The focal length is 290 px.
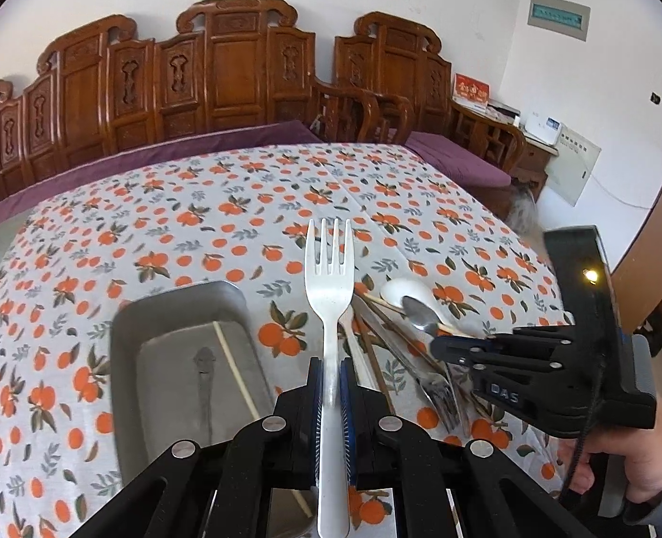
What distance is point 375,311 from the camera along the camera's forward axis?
30.6cm

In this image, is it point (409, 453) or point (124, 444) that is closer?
point (409, 453)

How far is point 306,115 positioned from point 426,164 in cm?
75.9

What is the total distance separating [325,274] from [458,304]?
0.230 metres

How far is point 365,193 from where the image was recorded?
511 mm

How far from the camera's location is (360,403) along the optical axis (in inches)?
3.48

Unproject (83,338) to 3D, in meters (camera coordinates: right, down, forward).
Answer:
(-0.271, 0.068, 0.228)

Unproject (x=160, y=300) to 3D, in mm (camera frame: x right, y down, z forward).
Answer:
(-150, 25, 226)

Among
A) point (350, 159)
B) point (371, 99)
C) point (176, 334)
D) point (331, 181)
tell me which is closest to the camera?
point (176, 334)

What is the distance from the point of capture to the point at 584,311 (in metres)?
0.101

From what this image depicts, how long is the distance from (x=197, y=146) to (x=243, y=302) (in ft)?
3.151

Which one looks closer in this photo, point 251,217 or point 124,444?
point 124,444

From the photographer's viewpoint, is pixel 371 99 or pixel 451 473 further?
pixel 371 99

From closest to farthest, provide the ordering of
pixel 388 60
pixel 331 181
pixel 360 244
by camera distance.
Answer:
pixel 360 244 < pixel 331 181 < pixel 388 60

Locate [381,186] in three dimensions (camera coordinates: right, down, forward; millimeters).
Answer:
(97, -161, 547)

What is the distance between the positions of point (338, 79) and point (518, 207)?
1.265m

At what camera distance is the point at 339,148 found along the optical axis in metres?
0.687

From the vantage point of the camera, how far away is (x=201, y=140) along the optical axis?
3.246ft

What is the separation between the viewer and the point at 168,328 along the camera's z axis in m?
0.248

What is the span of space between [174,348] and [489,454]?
265 mm

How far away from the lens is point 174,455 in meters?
0.058

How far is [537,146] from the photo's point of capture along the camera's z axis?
1221 mm

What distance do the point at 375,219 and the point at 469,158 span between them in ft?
3.228
